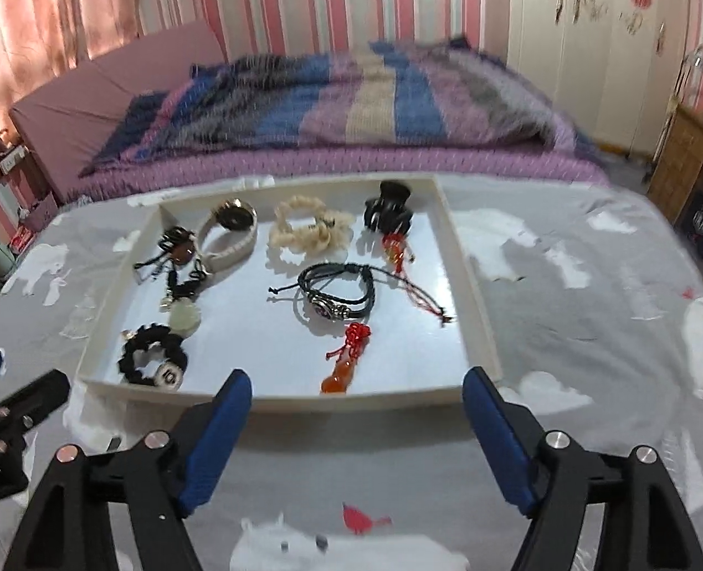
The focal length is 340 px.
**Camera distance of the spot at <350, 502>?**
Around 18.3 cm.

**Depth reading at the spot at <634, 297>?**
Around 25.9 cm.

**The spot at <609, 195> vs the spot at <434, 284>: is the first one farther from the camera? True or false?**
True.

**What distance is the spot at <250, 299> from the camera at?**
Around 29.5 cm.

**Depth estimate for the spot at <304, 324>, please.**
Around 27.5 cm.

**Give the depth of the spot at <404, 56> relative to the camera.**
Around 172.6 cm.

